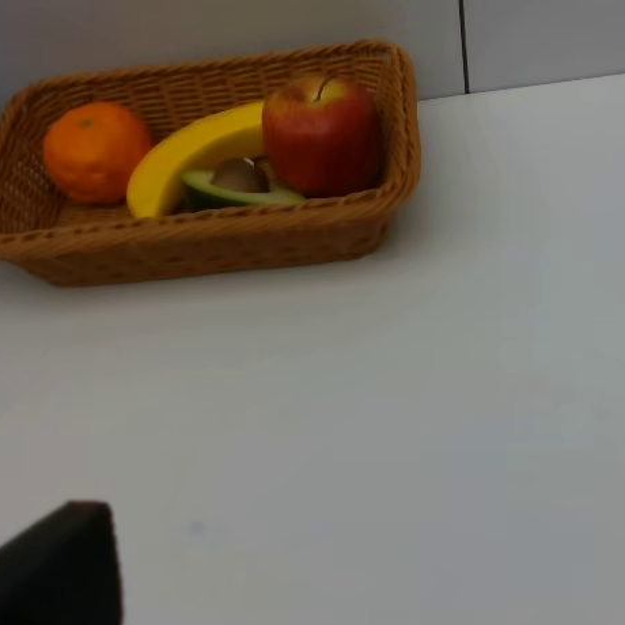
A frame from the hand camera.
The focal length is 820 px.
How far are the fingers' ends from the tan basket at [189, 246]? Measure in millimetres. Format: JSON -> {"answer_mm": 422}
